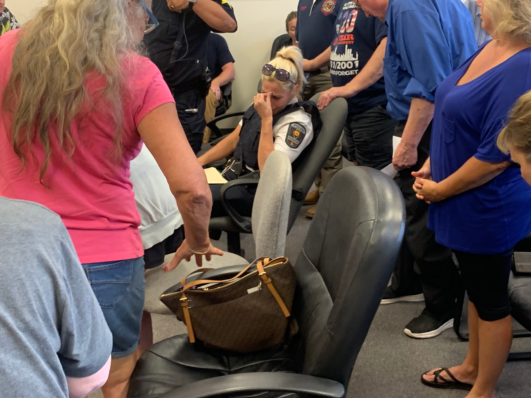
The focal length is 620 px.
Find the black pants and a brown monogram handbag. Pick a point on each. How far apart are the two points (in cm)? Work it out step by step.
Black pants: at (422, 246), depth ≈ 247.7 cm
Brown monogram handbag: at (237, 305), depth ≈ 181.8 cm
Difference in the image plane ≈ 71.6 cm
Depth difference = 247.7 - 181.8 = 65.9 cm
Straight-line distance = √(difference in the image plane² + depth difference²) = √(71.6² + 65.9²) = 97.3 cm
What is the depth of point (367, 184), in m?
1.679
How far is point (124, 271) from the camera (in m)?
1.762
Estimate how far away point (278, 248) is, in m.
1.971
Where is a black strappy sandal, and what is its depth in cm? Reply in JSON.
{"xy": [445, 381], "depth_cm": 229.6}
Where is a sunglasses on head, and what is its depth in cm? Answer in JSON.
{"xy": [278, 74], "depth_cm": 267.2}
